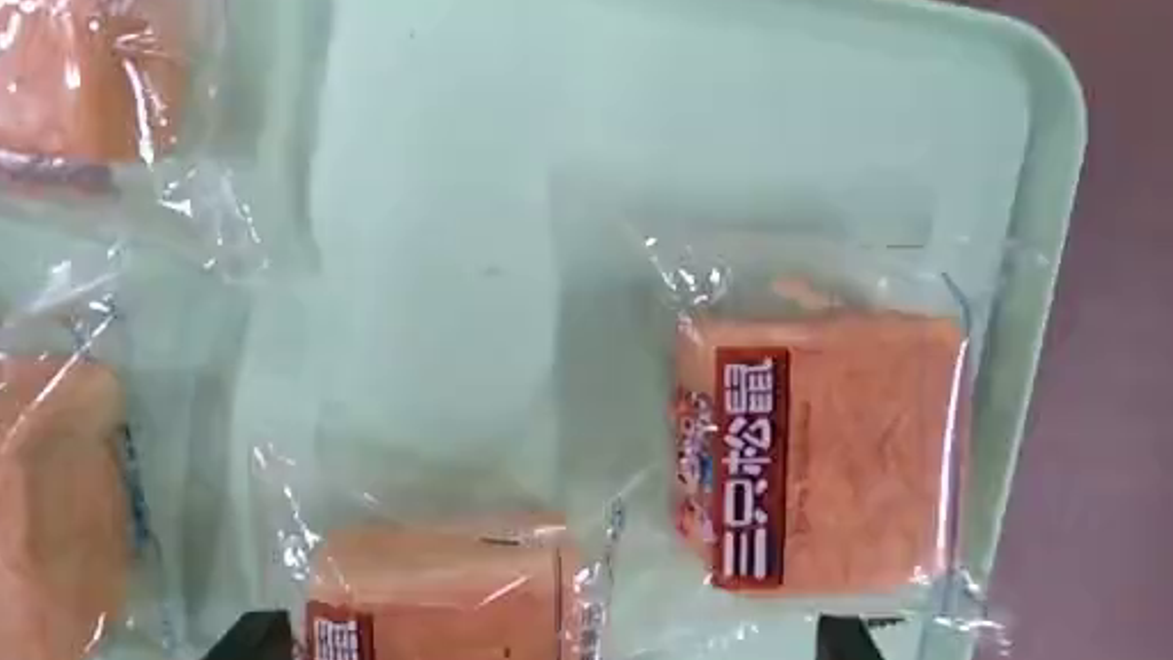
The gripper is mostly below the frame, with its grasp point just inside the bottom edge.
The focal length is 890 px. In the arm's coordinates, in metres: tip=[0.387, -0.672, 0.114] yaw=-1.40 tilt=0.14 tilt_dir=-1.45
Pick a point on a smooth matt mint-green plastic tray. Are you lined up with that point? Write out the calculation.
Smooth matt mint-green plastic tray: at (431, 51)
Spot straight below the gripper: (533, 458)
Offset right in the image: about -0.027 m
Offset up in the image: about 0.118 m
Image right, in the arm's axes = (cos(yaw), sin(yaw)) = (cos(-1.40), sin(-1.40)) = (0.170, -0.985)
Image up, in the arm's axes = (-sin(yaw), cos(yaw)) = (0.985, 0.170)
Move = offset right * image right + offset up * image up = -0.027 * (0.170, -0.985) + 0.118 * (0.985, 0.170) = (0.112, 0.047) m
Goal = tip + move = (0.387, -0.672) + (0.112, 0.047) = (0.499, -0.625) m
Length of the move = sqrt(0.112^2 + 0.047^2) = 0.121 m
Lined up (within 0.02 m)? 0.121 >= 0.02, so no
